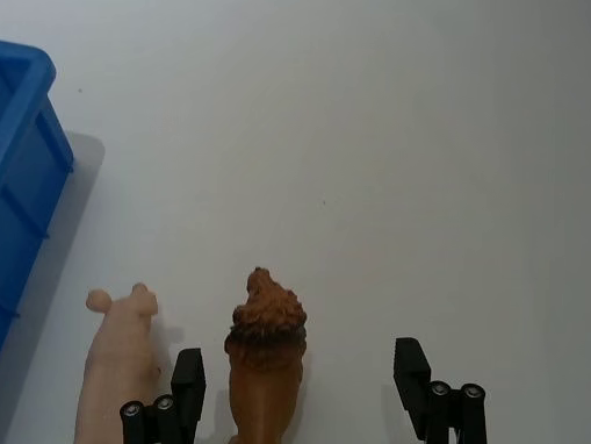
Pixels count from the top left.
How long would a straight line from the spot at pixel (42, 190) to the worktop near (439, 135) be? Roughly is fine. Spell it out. Twenty-six centimetres
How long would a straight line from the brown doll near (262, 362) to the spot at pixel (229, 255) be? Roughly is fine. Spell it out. Ten centimetres
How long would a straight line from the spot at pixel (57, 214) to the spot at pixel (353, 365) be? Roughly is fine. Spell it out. Nineteen centimetres
